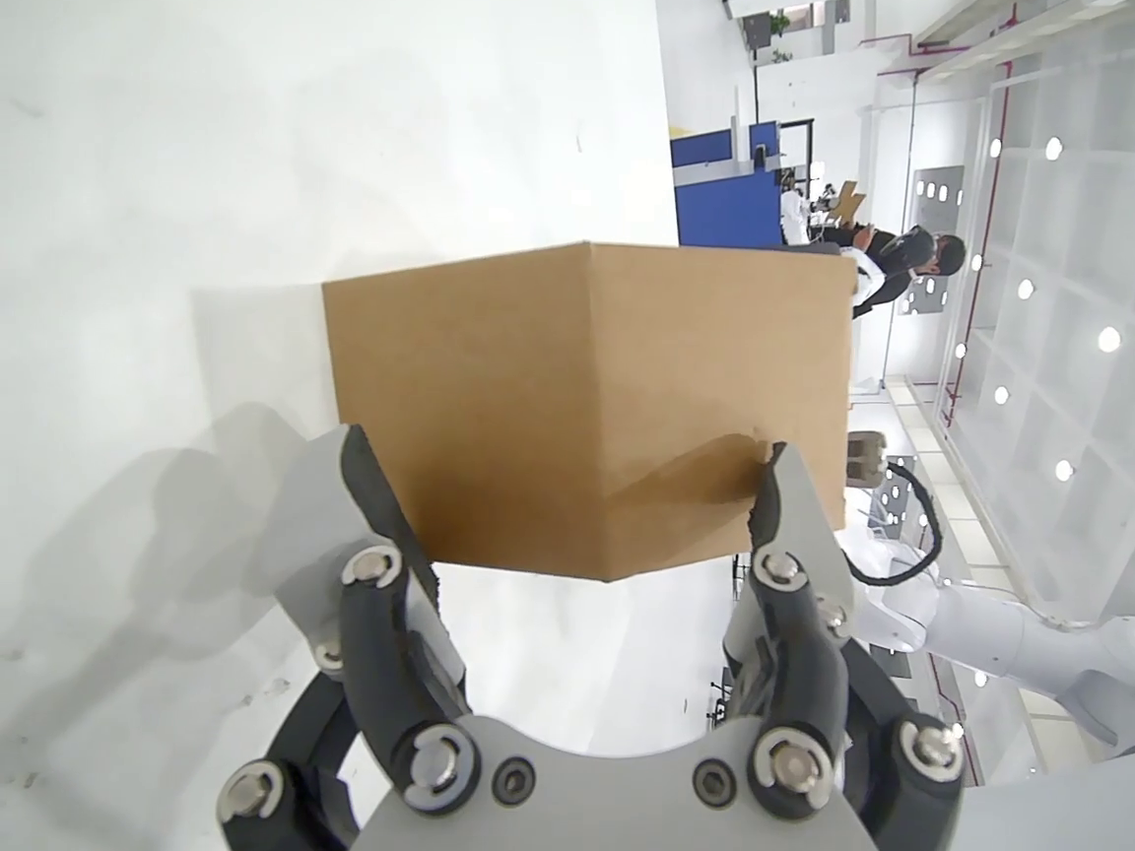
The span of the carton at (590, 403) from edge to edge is 7.6 cm.
